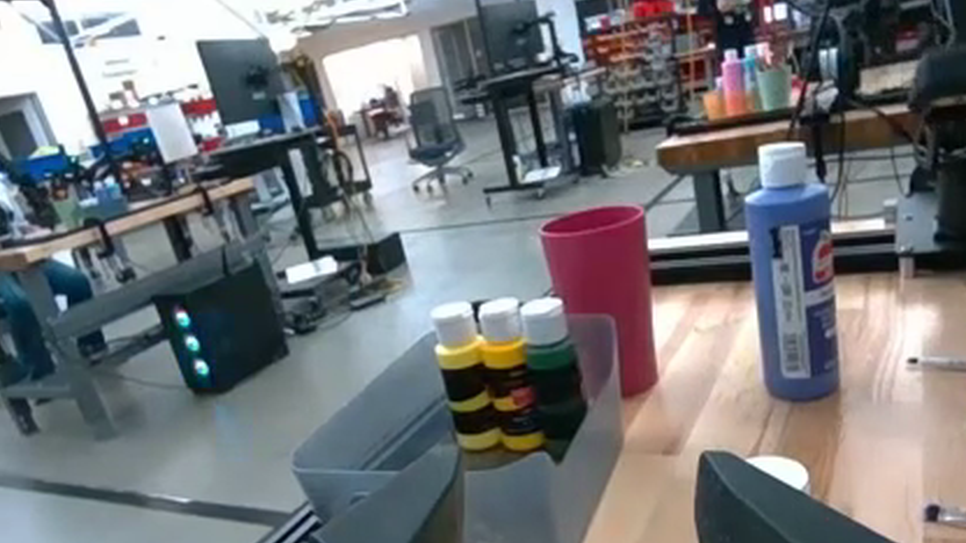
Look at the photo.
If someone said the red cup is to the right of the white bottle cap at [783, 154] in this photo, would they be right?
No.
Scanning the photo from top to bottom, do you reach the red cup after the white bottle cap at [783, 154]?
Yes.
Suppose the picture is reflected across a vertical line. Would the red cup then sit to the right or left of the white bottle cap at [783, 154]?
Right.
